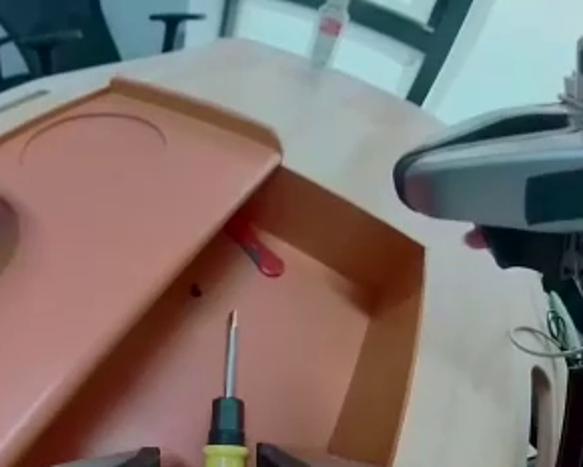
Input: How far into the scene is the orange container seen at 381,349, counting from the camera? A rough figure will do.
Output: Somewhere near 16 cm.
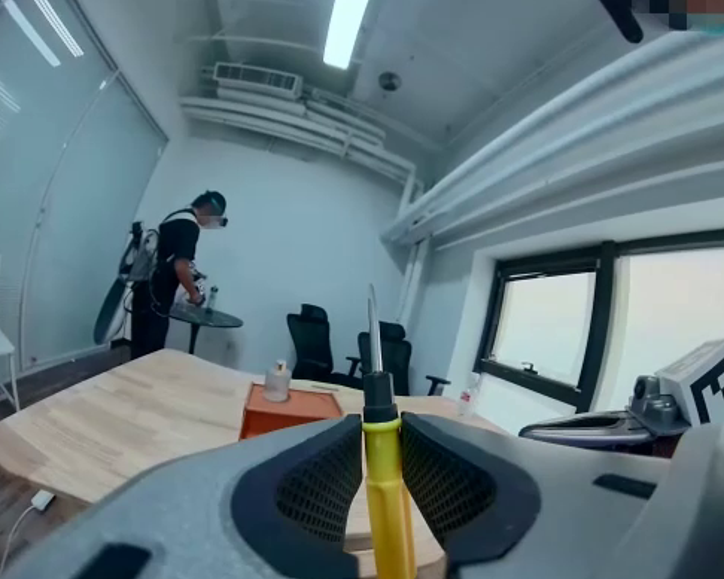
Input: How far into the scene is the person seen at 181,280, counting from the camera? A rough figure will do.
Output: Somewhere near 119 cm.
